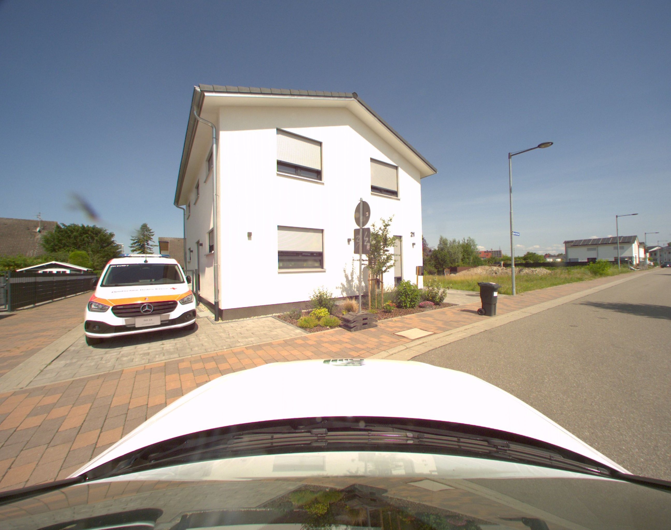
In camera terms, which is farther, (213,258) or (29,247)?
(29,247)

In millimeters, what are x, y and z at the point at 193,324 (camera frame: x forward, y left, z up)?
(5682, 3327, -1369)

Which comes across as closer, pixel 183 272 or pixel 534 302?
pixel 183 272

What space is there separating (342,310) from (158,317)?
397 centimetres

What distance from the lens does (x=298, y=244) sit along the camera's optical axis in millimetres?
8312

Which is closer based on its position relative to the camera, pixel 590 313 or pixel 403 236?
pixel 590 313

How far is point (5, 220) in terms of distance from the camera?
36.6 m

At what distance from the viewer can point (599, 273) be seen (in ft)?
76.8

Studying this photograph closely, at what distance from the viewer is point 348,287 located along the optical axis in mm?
9298

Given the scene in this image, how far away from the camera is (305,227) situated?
832cm

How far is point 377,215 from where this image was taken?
1024 centimetres

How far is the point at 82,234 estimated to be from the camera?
31.0 meters

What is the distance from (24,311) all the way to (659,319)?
68.4 feet

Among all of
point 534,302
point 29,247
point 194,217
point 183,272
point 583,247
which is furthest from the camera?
point 583,247

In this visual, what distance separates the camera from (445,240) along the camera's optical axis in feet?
235

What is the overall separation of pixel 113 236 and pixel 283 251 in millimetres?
38340

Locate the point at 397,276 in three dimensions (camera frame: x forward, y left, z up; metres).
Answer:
(10.97, -2.51, -0.55)

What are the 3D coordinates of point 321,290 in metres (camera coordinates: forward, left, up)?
(7.91, 0.57, -0.84)

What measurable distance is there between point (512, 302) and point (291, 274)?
8.17m

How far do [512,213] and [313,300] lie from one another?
10.1 meters

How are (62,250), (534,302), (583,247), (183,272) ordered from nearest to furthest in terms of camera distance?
(183,272)
(534,302)
(62,250)
(583,247)

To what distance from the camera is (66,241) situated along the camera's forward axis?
2965 centimetres

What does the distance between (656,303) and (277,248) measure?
526 inches
